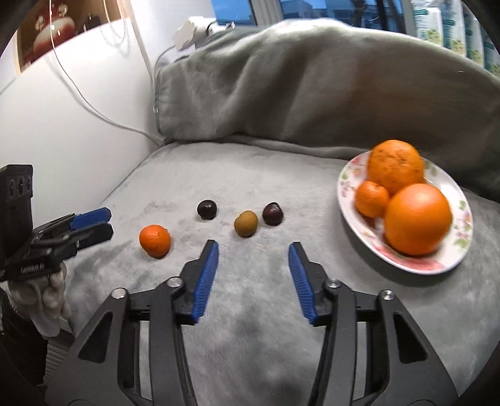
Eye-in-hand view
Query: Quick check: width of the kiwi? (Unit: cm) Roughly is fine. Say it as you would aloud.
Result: three centimetres
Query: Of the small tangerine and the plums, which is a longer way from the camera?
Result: the plums
